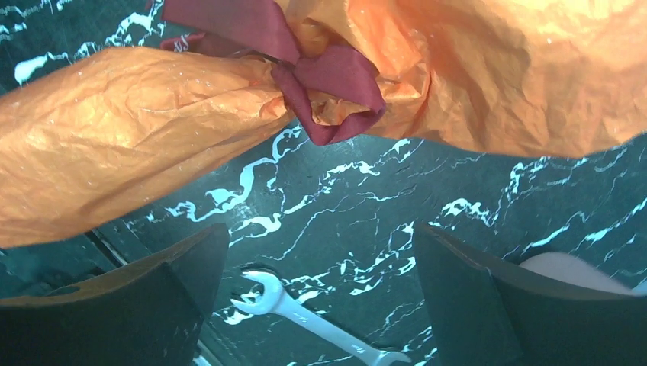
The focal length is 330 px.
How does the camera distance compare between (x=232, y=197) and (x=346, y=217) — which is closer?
(x=232, y=197)

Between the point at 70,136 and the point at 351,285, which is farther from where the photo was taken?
the point at 351,285

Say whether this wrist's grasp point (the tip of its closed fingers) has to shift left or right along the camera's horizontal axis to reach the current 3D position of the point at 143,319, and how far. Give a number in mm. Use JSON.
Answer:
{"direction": "left", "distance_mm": 42}

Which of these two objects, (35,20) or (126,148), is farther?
(35,20)

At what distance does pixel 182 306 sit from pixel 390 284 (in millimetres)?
275

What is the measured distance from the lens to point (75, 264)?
0.916 ft

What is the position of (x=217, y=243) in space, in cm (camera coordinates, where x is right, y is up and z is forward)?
(-4.4, -2.4, 13.6)

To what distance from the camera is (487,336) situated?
0.08m

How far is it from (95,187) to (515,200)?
0.36 meters

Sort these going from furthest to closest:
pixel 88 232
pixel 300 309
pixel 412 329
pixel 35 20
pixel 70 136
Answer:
pixel 412 329 → pixel 300 309 → pixel 88 232 → pixel 35 20 → pixel 70 136

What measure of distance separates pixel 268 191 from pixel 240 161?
35 millimetres

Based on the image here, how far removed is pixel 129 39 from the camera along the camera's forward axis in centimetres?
23.5

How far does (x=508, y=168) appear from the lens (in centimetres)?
32.8

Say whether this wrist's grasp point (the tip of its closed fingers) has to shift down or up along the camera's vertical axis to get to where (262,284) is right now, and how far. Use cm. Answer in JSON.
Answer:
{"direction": "down", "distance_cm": 7.5}

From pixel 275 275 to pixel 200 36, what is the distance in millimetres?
209

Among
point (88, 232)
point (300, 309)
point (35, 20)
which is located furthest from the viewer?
point (300, 309)

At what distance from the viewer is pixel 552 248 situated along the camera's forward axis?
0.37 meters

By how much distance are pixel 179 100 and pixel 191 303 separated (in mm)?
106

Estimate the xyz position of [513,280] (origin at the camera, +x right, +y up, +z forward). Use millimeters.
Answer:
(44, -22, 76)

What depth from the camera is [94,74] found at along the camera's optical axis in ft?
0.54

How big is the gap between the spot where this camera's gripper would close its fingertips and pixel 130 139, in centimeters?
10.6

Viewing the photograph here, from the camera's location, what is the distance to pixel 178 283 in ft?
0.33

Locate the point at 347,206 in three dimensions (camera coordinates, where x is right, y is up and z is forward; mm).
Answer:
(22, -18, 307)

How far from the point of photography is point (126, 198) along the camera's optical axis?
0.649 feet

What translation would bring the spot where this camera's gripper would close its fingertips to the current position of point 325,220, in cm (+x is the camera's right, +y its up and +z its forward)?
(0.3, -1.3, 15.9)

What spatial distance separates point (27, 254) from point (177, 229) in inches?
4.70

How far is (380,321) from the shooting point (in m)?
0.36
